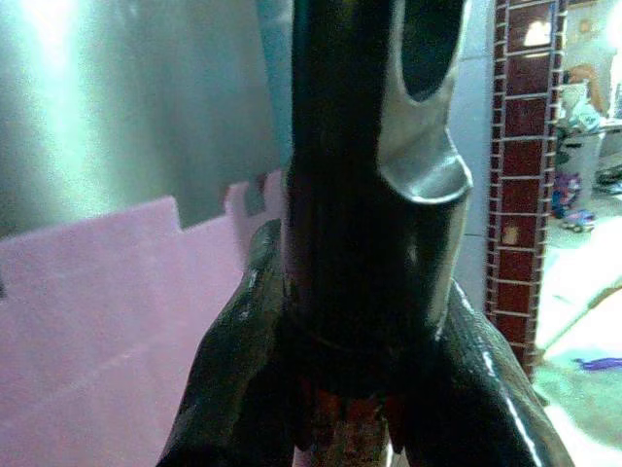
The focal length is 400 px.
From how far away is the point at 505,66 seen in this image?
0.48 m

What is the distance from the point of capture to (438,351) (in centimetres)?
6.1

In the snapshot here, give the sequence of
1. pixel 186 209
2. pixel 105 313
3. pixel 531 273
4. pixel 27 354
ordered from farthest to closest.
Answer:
pixel 531 273
pixel 186 209
pixel 105 313
pixel 27 354

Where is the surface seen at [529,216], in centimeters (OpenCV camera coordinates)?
(27.7, -2.2, 51.4)

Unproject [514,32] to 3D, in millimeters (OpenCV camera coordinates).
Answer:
(234, -237, 466)

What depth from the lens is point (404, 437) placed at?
2.60 inches

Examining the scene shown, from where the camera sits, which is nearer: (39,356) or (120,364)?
(39,356)

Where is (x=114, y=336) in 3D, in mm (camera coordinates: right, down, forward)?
(-175, 89, 342)

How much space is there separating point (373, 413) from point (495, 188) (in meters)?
0.52

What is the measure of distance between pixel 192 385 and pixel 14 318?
0.940ft

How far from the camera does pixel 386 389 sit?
2.36 inches

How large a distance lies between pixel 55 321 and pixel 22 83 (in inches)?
6.82

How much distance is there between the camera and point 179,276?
0.41 meters

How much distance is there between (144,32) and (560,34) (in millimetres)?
445

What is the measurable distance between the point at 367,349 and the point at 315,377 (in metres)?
0.01

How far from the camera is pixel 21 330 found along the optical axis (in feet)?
0.90

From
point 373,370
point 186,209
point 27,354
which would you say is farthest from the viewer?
point 186,209

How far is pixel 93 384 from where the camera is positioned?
1.067ft

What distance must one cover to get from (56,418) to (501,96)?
560 mm

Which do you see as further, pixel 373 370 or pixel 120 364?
pixel 120 364

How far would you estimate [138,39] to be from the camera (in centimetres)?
36.4

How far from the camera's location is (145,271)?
370 millimetres

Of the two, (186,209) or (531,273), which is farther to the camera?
(531,273)
